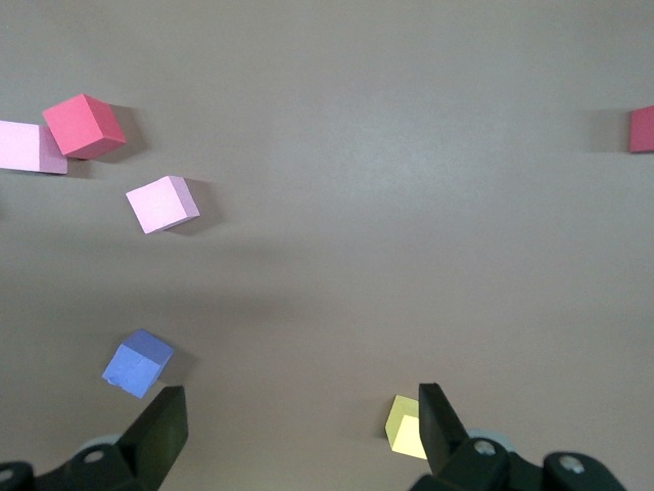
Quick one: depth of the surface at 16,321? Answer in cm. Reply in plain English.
The depth of the surface at 16,321 is 58.9 cm.
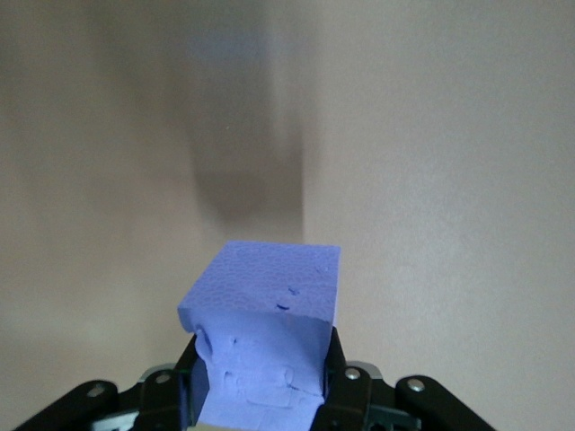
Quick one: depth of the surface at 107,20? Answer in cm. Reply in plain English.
The depth of the surface at 107,20 is 23.2 cm.
